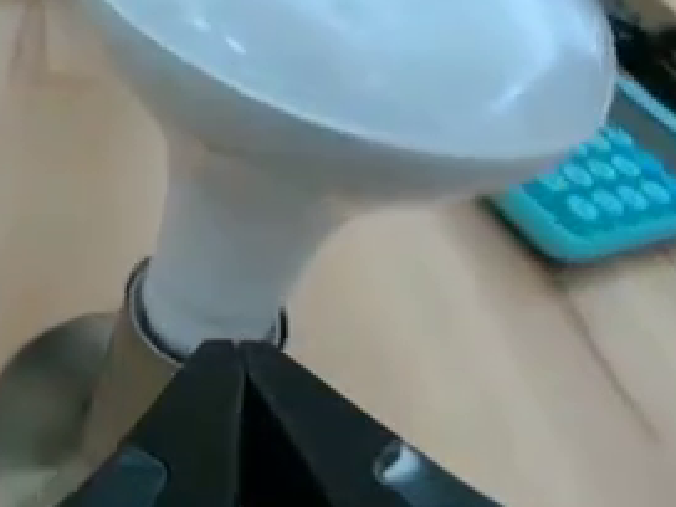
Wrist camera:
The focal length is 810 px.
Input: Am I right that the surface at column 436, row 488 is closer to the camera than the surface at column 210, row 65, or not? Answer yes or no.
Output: yes
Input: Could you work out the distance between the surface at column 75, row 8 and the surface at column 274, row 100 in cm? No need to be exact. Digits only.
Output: 34
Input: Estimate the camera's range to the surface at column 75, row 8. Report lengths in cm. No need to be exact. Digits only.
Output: 40
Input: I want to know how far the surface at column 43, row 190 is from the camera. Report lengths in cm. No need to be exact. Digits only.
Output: 30
